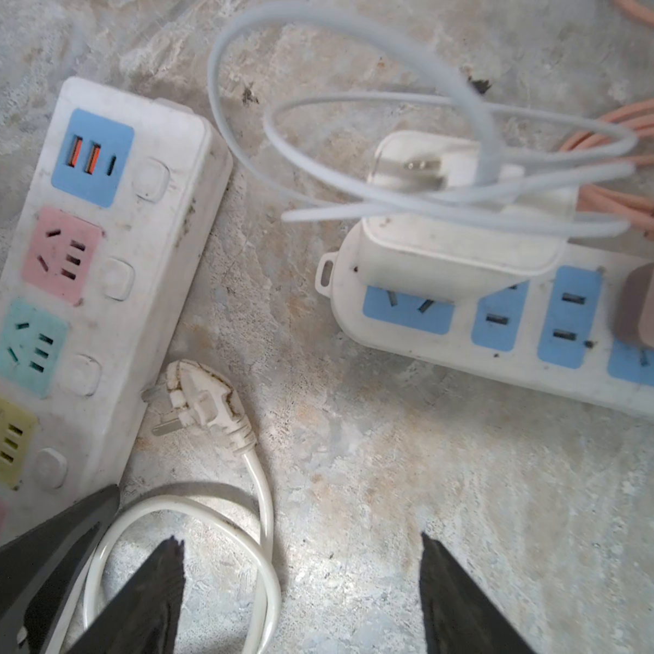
Were the two exactly the same model, which would appear tinier in this gripper's view, the white square charger at column 446, row 254 or the white three-pin plug at column 204, row 399?
Answer: the white three-pin plug
If the camera fired its flash, would the white three-pin plug at column 204, row 399 catch less of that light than the white square charger at column 446, row 254?
Answer: yes
If something were placed exactly halfway between the white three-pin plug at column 204, row 399 and the white square charger at column 446, row 254, would it appear to the right of the white three-pin plug at column 204, row 399?
Answer: yes
A mislabeled point sits on the white three-pin plug at column 204, row 399 although it was supposed to mark the white square charger at column 446, row 254. Is the mistake an offset to the right or left?
Answer: left
